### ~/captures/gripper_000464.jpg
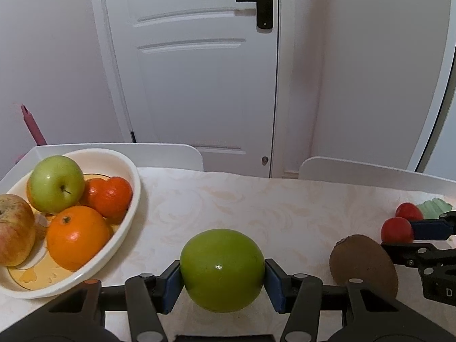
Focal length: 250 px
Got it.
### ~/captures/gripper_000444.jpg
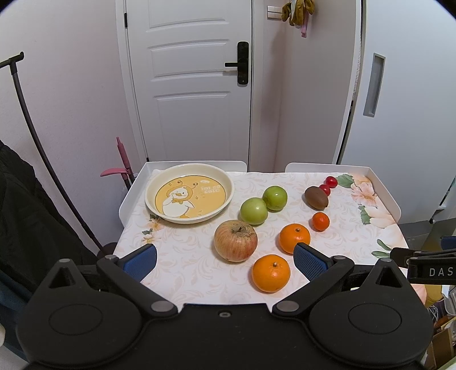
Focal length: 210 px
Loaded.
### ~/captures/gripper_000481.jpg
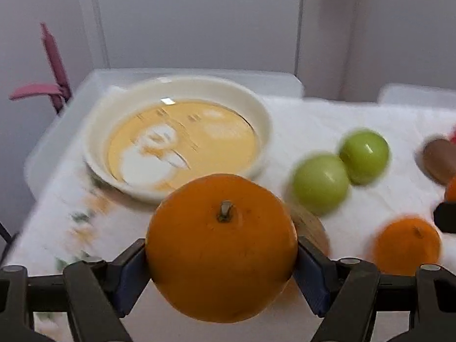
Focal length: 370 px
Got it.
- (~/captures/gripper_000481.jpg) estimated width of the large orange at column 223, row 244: 5.5 cm
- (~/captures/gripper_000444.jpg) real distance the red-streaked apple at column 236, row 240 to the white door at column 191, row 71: 119.0 cm
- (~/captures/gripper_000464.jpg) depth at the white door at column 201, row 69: 99.9 cm
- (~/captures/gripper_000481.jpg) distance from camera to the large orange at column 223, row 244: 12.0 cm
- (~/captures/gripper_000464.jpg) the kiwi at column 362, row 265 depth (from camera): 15.9 cm
